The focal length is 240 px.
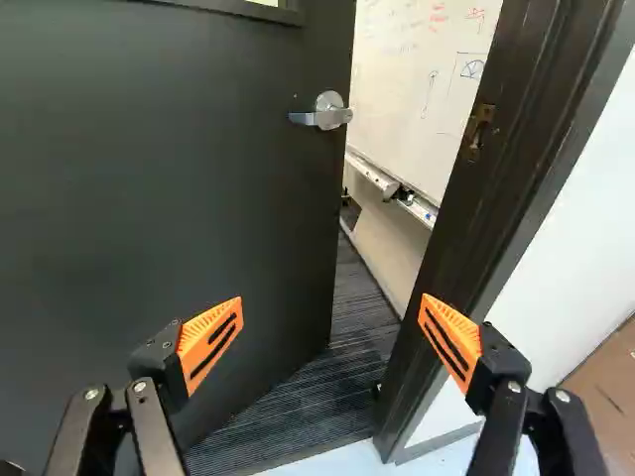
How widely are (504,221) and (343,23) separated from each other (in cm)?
53.2

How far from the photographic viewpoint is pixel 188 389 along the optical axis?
120 mm

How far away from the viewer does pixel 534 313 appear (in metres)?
0.479

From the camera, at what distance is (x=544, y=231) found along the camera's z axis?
335 millimetres

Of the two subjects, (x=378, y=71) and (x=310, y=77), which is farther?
(x=378, y=71)

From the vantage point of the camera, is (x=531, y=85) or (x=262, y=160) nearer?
(x=531, y=85)

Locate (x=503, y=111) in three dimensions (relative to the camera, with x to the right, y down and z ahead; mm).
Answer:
(212, -164, 282)

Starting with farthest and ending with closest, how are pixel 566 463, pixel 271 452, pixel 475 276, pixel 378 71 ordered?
pixel 378 71 > pixel 271 452 > pixel 475 276 > pixel 566 463

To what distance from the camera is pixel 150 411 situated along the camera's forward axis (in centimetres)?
9.2

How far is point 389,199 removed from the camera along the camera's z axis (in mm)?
992

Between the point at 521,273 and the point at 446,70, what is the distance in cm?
71.8

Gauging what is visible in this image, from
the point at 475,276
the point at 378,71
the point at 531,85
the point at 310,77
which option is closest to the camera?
the point at 531,85

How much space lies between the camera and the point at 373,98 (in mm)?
1221

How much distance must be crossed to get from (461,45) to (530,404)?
93.3cm

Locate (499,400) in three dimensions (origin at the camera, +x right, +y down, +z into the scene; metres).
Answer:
(0.073, 0.065, 0.099)

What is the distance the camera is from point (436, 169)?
85.8cm

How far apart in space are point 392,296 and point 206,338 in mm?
1353

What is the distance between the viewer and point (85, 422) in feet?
0.282

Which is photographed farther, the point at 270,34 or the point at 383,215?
the point at 383,215

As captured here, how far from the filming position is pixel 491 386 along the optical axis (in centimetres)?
10.9

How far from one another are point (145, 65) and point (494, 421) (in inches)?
20.77

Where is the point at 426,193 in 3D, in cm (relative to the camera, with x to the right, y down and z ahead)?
(38.3, -20.9, 91.8)

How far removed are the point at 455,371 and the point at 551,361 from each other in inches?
33.60
